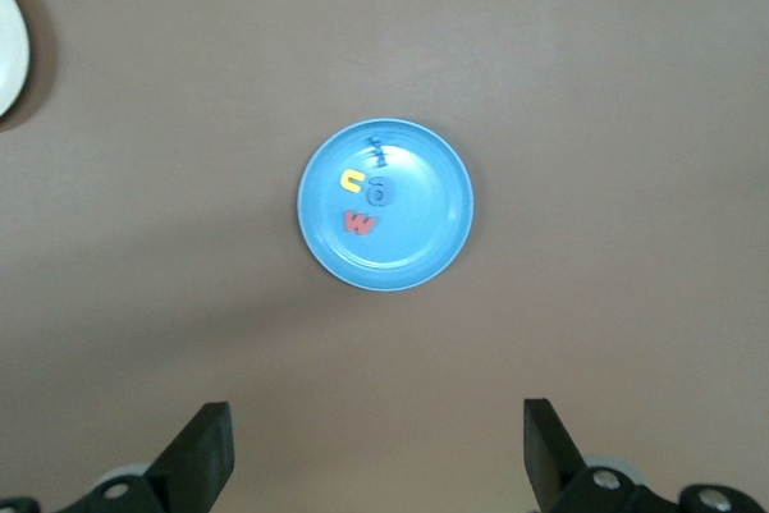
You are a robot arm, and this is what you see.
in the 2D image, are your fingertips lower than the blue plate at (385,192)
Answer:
yes
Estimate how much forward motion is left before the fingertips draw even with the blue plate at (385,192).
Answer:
roughly 0.424 metres
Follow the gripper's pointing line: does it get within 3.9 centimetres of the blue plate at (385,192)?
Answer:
no
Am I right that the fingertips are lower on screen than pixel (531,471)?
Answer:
no
